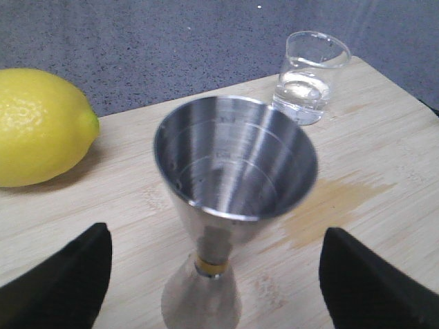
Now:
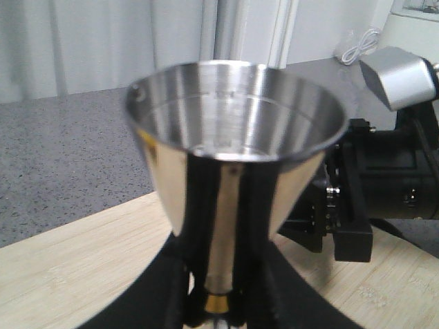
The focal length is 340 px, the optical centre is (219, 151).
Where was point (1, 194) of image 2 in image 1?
[114, 64]
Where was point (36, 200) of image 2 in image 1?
[144, 74]
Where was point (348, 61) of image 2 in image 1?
out of view
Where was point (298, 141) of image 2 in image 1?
moved
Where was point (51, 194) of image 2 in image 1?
[157, 70]
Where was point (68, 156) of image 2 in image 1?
[168, 34]
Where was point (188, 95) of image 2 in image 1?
moved
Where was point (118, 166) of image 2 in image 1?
[215, 51]
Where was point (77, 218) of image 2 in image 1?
[180, 95]
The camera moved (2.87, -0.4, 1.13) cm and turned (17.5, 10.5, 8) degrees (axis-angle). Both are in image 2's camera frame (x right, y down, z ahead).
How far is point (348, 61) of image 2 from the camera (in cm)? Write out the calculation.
Same point in image 1: out of view, so can't triangulate
Estimated depth ≈ 107.7 cm
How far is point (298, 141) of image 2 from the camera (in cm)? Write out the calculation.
Same point in image 1: it moved, so can't triangulate
Estimated depth ≈ 9.8 cm
